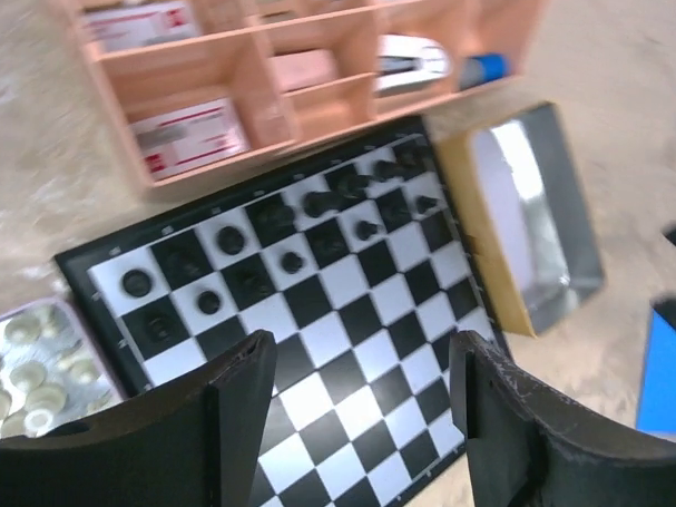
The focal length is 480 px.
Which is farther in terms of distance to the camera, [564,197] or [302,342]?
[564,197]

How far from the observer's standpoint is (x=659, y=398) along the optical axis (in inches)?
21.54

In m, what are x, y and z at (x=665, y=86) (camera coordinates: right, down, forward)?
(0.416, -0.213, 0.562)

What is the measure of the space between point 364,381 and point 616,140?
408 millimetres

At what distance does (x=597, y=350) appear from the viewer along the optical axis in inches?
19.81

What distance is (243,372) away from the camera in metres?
0.114

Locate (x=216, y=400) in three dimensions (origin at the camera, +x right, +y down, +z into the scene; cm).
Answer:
(-2.4, 2.9, 9.8)

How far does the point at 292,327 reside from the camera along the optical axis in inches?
13.49

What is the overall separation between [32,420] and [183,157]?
172 mm

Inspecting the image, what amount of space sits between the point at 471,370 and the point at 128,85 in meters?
0.251

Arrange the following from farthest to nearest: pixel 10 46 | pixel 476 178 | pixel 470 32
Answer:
pixel 470 32 > pixel 476 178 > pixel 10 46

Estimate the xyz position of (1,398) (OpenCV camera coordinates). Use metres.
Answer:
(-0.182, 0.079, 0.281)

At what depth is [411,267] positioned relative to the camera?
38.4 centimetres

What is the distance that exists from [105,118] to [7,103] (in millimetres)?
48

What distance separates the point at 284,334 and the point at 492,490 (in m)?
0.253

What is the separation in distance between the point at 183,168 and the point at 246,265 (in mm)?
73

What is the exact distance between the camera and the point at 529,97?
1.518 ft

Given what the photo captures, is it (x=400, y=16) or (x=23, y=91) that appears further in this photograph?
(x=400, y=16)

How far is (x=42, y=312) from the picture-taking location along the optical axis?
287 millimetres

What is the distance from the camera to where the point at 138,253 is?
304 millimetres

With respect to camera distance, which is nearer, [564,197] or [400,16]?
[400,16]

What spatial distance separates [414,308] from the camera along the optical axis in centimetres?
38.5

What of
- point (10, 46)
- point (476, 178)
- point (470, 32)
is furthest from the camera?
point (470, 32)
